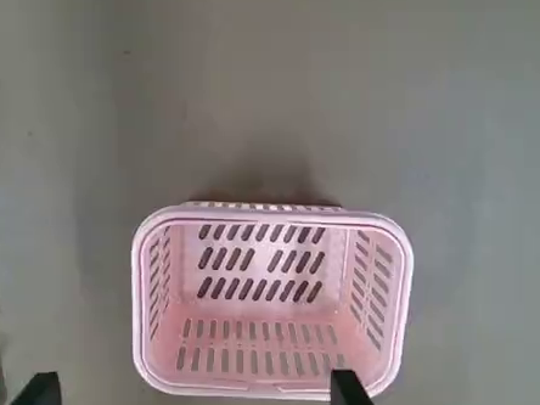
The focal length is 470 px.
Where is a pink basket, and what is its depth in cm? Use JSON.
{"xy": [257, 298], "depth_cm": 63.0}
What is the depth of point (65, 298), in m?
0.637
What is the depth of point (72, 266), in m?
0.627
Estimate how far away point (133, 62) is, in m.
0.563
